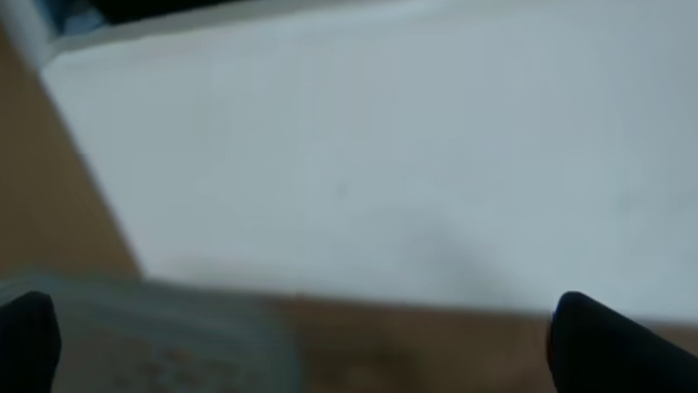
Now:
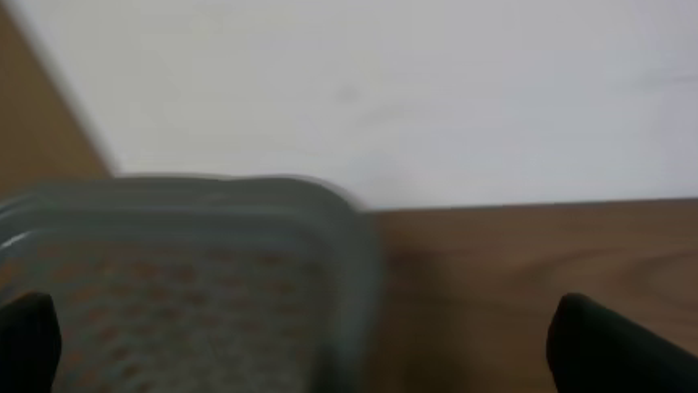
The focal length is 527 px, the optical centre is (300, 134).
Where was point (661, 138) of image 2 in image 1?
[648, 259]
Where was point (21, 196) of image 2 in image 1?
[13, 276]
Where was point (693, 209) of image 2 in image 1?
[686, 335]
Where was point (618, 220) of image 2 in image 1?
hidden
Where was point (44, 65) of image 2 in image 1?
[66, 139]
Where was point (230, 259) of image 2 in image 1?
[188, 358]
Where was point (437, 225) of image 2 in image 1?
[424, 323]
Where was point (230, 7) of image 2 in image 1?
[234, 100]
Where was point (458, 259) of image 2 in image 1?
[440, 362]
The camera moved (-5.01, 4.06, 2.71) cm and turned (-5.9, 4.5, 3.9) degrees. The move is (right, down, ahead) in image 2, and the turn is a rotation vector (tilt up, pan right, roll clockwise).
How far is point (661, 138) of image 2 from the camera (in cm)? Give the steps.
Same point in image 1: (648, 259)
Lens distortion: small
With the camera's turn undone = (648, 259) rotated by (5.9, -4.5, -3.9) degrees = (592, 178)
Disparity in x = 592 - 661 = -69 px
Pixels from centre = 592 - 300 = 292 px
Depth = (focal length * move right - pixels from centre * move ahead) / disparity = (527 * (-5.01) - 292 * 2.71) / (-69) = (-2640.27 - 791.32) / (-69) = -3431.59 / (-69) = 49.7 cm
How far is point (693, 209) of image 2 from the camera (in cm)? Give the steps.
Same point in image 1: (686, 335)
Lens distortion: small
With the camera's turn undone = (686, 335) rotated by (5.9, -4.5, -3.9) degrees = (625, 244)
Disparity in x = 625 - 693 = -68 px
Pixels from centre = 625 - 300 = 325 px
Depth = (focal length * move right - pixels from centre * move ahead) / disparity = (527 * (-5.01) - 325 * 2.71) / (-68) = (-2640.27 - 880.75) / (-68) = -3521.02 / (-68) = 51.8 cm
